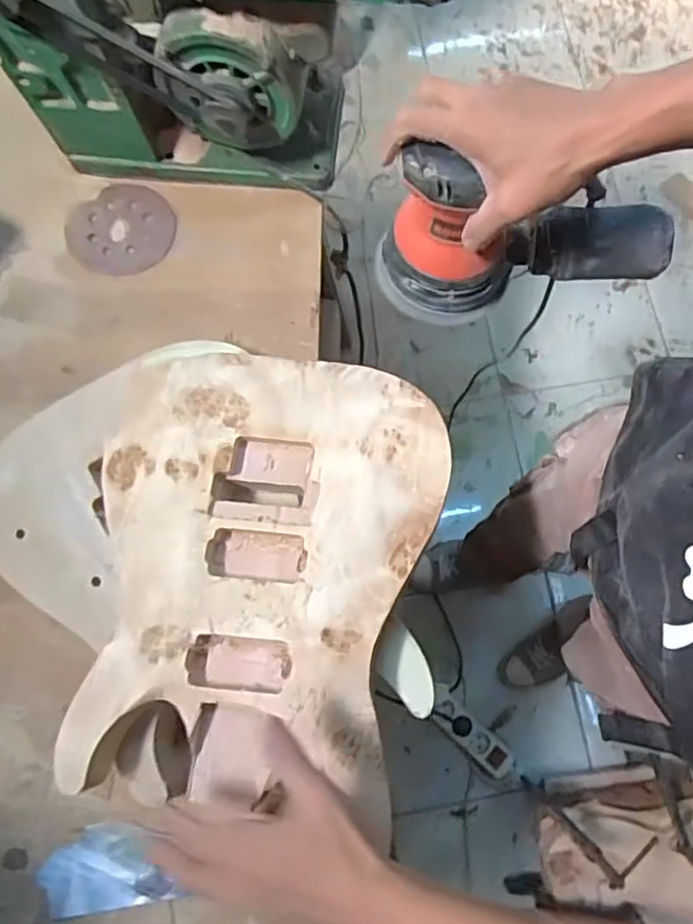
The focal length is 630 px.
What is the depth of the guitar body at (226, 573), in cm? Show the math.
Edges: (273, 356), (200, 800)
Physical size: about 38.5 cm
Size in the image = sqrt((273 - 200)^2 + (800 - 356)^2) = 450 px
Depth = focal length * physical size / size in the image = 630 * 38.5 / 450 = 53.9 cm
